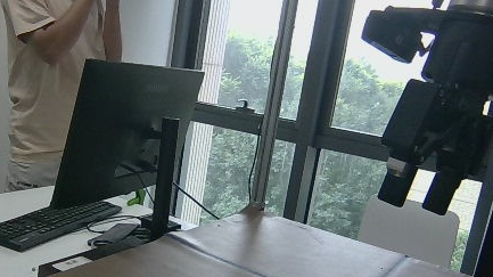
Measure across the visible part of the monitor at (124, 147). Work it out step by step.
Physical size ≈ 31.3 cm
Edges: (113, 196), (145, 65)
Size in pixels = sqrt((145 - 113)^2 + (196 - 65)^2) = 135 px
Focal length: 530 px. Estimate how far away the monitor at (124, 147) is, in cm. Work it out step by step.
Depth = focal length * physical size / size in pixels = 530 * 31.3 / 135 = 122.9 cm
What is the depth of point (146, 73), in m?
1.201
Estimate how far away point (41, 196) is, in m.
1.649
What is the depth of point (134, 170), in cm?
129.9
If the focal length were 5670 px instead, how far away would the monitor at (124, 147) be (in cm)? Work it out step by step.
Depth = focal length * physical size / size in pixels = 5670 * 31.3 / 135 = 1314.6 cm
